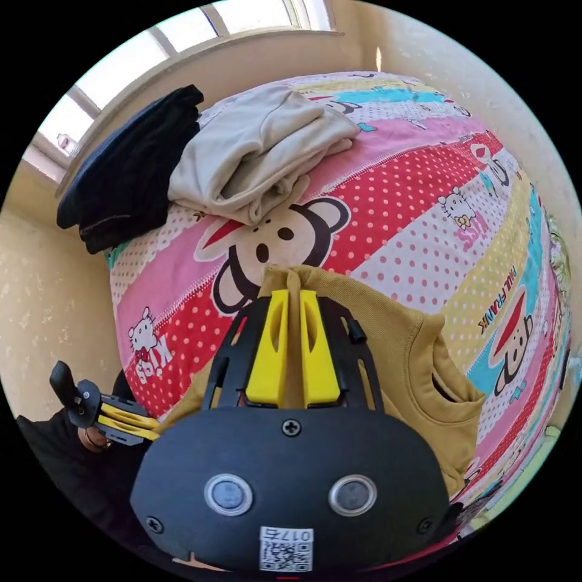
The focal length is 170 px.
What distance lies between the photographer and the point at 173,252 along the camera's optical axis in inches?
9.11

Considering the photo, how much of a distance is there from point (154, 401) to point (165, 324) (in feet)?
0.441

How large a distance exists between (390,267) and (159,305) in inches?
12.81

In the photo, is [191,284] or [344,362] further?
[191,284]

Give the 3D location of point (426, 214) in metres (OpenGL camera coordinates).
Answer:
(0.192, 0.115, -0.177)

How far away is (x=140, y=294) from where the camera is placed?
0.747ft

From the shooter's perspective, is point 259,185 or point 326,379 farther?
point 259,185

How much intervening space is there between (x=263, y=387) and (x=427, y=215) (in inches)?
10.96

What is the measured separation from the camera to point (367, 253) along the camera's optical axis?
0.180 metres

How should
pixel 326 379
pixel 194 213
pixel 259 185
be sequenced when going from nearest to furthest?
pixel 326 379, pixel 259 185, pixel 194 213

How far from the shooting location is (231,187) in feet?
0.628

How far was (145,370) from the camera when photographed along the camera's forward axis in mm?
197

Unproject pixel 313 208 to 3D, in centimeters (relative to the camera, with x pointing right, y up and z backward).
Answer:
(3.0, 11.2, -19.9)

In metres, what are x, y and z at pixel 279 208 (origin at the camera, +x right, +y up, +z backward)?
(-0.014, 0.116, -0.207)

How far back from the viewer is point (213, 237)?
0.711ft

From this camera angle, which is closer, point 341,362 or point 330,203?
point 341,362

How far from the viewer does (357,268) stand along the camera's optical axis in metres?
0.177

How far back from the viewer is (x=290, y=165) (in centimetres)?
17.1

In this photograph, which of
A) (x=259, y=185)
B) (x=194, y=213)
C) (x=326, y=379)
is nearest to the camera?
(x=326, y=379)

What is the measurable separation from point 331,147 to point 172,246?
307 millimetres

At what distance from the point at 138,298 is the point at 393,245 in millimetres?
403

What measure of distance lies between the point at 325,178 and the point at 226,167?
0.138m

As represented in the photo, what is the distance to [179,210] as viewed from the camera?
251 mm
